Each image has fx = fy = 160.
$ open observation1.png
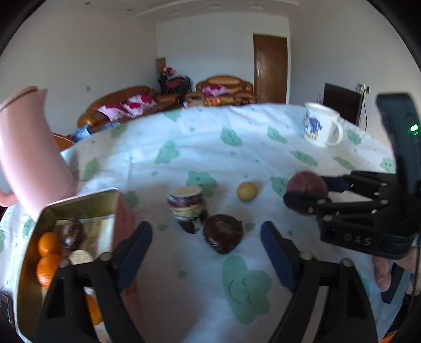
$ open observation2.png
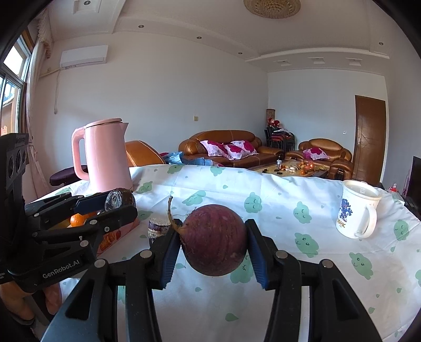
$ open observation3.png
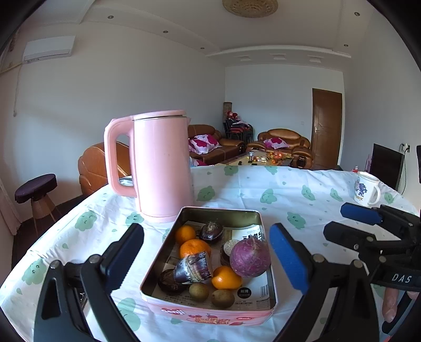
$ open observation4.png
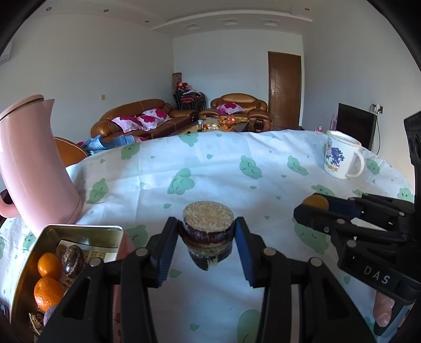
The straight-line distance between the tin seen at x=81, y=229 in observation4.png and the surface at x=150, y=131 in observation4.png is 233.4cm.
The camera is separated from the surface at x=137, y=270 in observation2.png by 6.1cm.
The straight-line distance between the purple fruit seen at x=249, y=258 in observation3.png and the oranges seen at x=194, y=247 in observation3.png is 8.6cm.
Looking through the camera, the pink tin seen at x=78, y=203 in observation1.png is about 16.6cm away.
